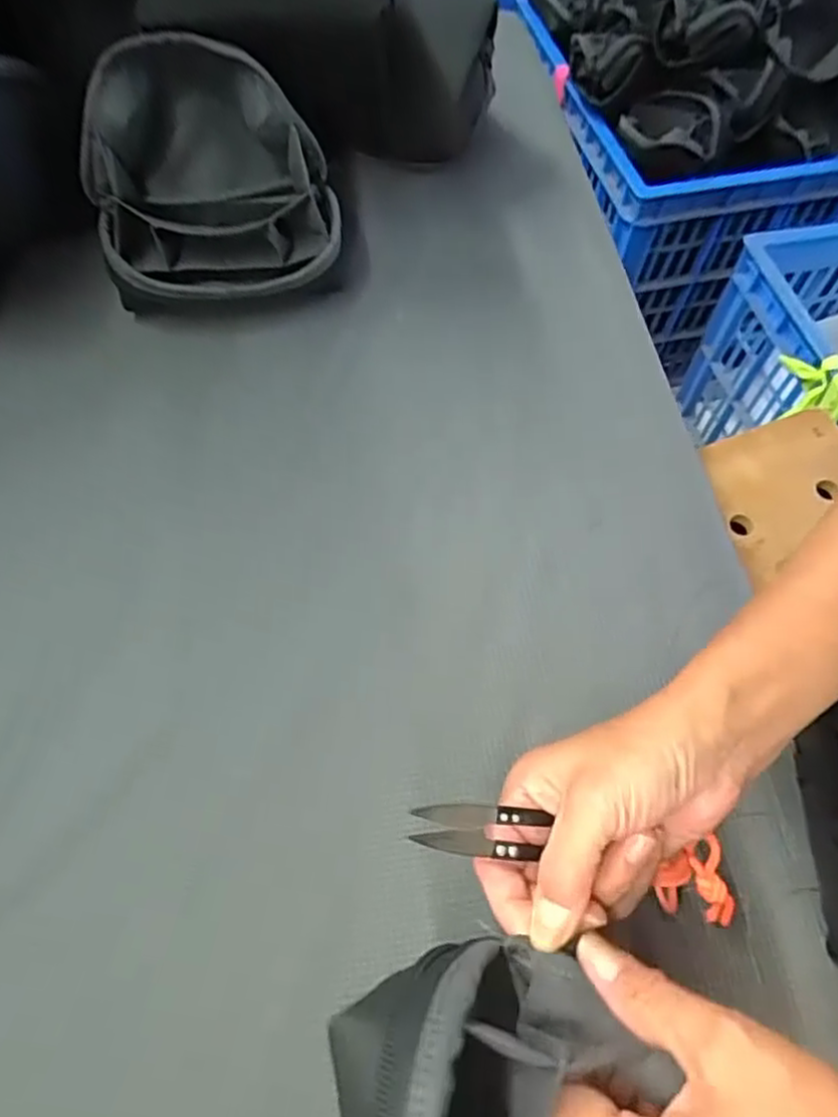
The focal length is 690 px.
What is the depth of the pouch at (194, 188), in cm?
48.4
